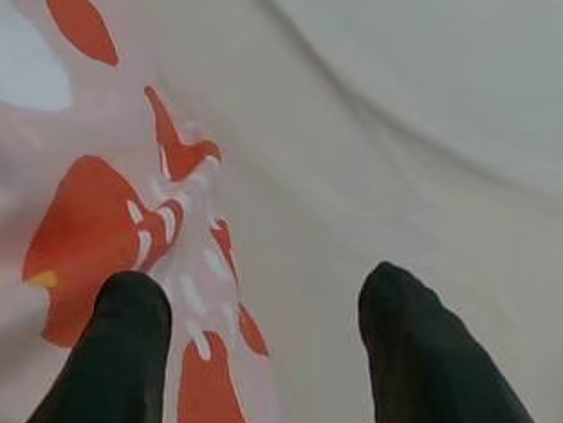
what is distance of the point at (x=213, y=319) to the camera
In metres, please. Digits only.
0.255

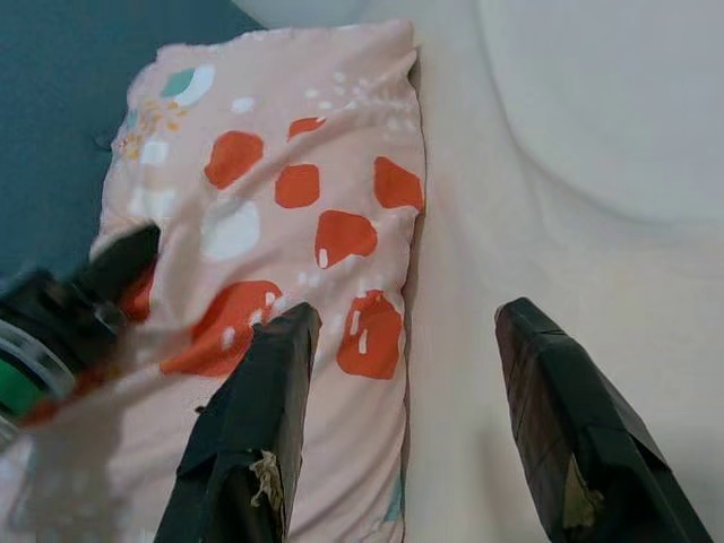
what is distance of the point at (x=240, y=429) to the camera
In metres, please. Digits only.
0.066

